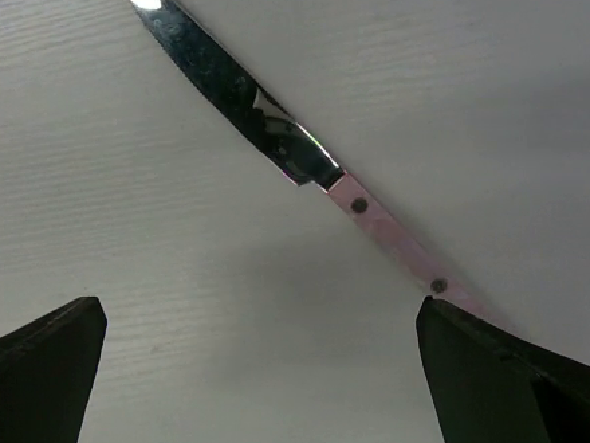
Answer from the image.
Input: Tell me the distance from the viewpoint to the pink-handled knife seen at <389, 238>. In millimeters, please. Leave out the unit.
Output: 208
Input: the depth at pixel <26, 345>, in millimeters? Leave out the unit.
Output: 101
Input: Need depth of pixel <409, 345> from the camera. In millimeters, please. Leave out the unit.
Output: 226
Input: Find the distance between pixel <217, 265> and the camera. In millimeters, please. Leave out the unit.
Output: 214
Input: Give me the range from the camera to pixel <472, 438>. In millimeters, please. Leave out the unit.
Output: 112
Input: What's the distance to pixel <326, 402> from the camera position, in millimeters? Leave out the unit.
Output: 234
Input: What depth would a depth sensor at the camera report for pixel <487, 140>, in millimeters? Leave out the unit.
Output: 202
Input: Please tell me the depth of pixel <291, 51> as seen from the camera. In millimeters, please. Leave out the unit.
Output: 191
